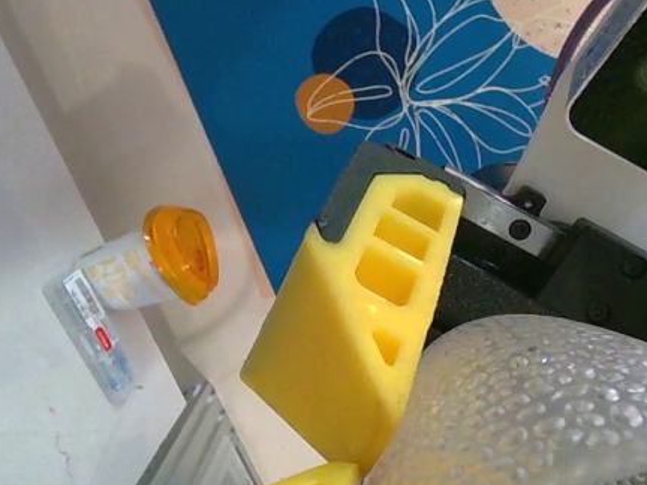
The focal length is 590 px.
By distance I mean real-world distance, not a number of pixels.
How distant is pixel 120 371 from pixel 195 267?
12.2 cm

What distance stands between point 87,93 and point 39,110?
0.190ft

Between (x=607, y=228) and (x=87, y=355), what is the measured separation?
486 mm

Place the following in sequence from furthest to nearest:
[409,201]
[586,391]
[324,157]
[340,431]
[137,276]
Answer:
[324,157]
[137,276]
[409,201]
[340,431]
[586,391]

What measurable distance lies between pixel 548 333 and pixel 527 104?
22.73 inches

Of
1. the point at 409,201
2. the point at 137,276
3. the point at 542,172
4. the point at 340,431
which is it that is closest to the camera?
the point at 340,431

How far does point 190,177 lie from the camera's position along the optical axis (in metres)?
0.668

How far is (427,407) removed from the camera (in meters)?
0.082

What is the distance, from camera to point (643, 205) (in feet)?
0.481

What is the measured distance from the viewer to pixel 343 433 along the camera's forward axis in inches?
3.45

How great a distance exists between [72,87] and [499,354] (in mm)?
666

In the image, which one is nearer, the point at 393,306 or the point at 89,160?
the point at 393,306

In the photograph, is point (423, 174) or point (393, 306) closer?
point (393, 306)

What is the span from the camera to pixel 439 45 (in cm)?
60.2

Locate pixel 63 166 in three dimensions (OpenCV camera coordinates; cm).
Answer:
(-25.7, -7.4, 60.3)

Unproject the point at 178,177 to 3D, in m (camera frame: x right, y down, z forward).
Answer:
(-0.159, -0.071, 0.670)

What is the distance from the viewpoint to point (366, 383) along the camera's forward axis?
0.282ft

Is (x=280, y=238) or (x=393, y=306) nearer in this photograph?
(x=393, y=306)

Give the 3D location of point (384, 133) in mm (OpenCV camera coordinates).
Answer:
(65, -115, 633)

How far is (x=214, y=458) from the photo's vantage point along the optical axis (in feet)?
2.263

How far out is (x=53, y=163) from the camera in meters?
0.590

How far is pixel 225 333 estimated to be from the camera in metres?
0.722

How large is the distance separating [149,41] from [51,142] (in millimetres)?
144
